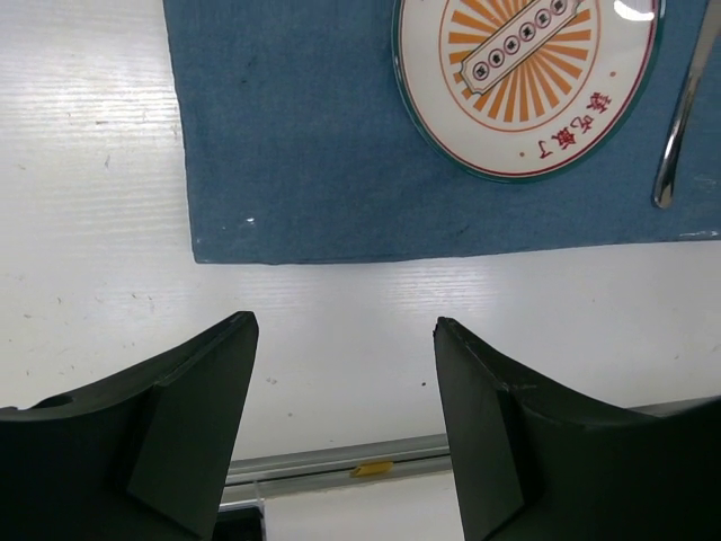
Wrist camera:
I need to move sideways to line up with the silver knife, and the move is 26.6 centimetres to the right.
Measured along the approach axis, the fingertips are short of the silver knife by 22.0 centimetres.
